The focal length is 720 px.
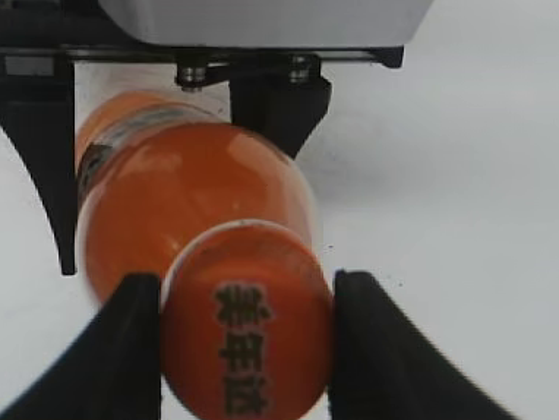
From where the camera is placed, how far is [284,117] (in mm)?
227

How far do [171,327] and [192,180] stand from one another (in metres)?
0.047

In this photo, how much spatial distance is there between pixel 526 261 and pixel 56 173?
0.971 ft

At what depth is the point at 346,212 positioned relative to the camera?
378 mm

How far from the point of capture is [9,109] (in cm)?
19.5

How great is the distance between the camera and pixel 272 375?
0.363 feet

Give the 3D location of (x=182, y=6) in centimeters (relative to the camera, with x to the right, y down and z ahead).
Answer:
(-1.9, -3.9, 13.5)

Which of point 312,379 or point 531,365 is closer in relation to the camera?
point 312,379

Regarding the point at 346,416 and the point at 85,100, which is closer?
the point at 346,416

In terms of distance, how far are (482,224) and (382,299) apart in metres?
0.311

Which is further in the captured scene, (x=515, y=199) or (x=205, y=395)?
(x=515, y=199)

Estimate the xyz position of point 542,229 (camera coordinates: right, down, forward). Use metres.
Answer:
(0.149, 0.011, 0.416)

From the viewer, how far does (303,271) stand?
0.372 ft

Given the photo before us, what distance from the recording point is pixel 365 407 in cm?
9.7

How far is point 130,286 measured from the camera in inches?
4.38

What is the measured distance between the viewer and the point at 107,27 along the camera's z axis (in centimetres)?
19.6

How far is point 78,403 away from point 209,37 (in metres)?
0.083

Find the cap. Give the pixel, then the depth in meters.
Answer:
(246, 347), 0.110 meters
